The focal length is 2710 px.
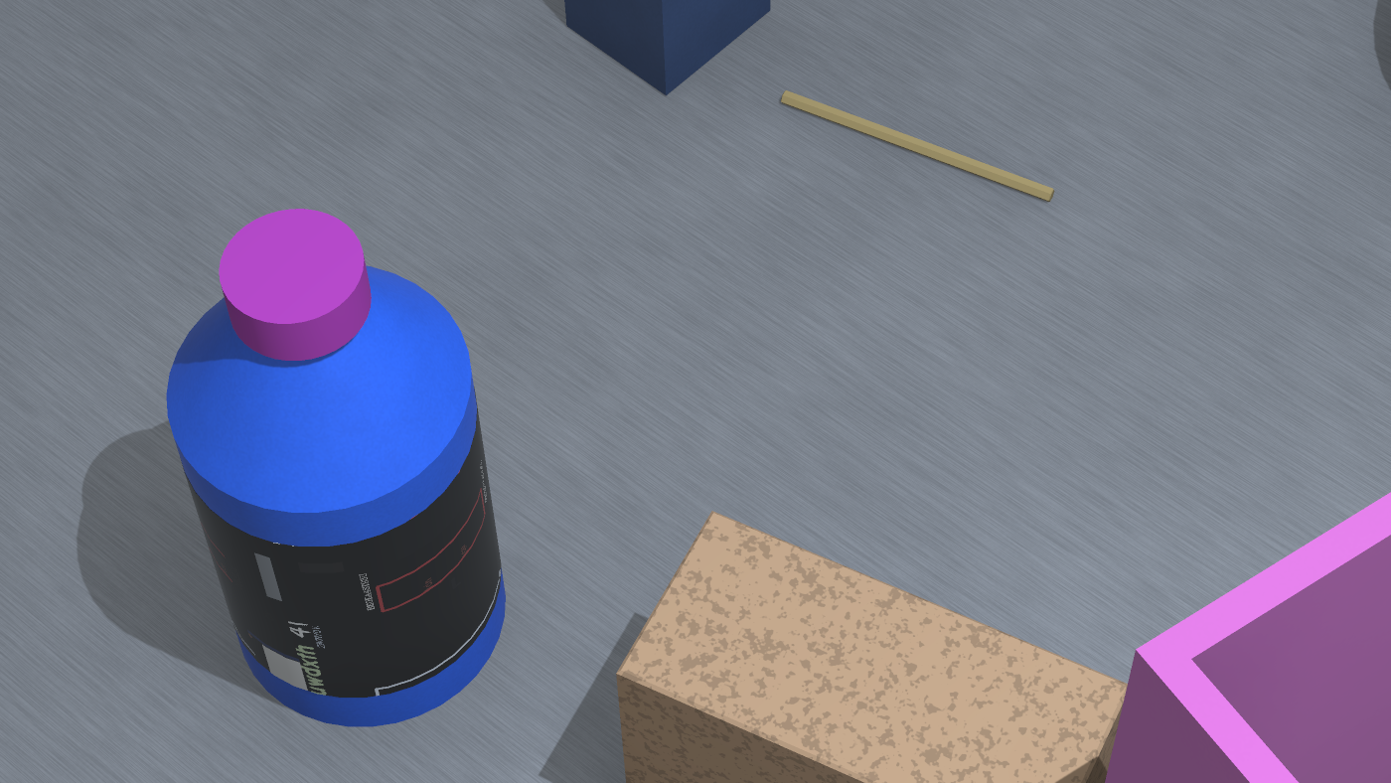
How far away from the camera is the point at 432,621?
629 millimetres

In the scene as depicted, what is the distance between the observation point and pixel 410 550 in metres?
0.601

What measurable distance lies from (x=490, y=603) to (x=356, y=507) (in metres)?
0.083

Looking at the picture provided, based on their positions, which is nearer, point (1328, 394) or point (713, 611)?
point (713, 611)

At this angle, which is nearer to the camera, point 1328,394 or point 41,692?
point 41,692

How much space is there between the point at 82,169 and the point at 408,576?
0.212m

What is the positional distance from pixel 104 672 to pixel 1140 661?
297 millimetres

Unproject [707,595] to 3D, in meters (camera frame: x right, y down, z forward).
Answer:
(0.003, 0.045, 0.592)

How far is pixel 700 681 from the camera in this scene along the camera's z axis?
58.0 centimetres

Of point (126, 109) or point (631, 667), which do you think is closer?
point (631, 667)

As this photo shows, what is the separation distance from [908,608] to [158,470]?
0.218 m

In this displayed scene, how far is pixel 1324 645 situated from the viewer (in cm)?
50.8

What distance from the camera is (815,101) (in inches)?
30.03

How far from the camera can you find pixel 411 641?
24.81 inches

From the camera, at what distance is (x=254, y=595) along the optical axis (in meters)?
0.616

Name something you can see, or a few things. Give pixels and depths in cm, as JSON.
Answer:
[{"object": "bottle", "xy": [339, 476], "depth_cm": 57.5}]

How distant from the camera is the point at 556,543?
68.6 cm

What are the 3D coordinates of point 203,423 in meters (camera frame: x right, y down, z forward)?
(-0.105, 0.007, 0.581)
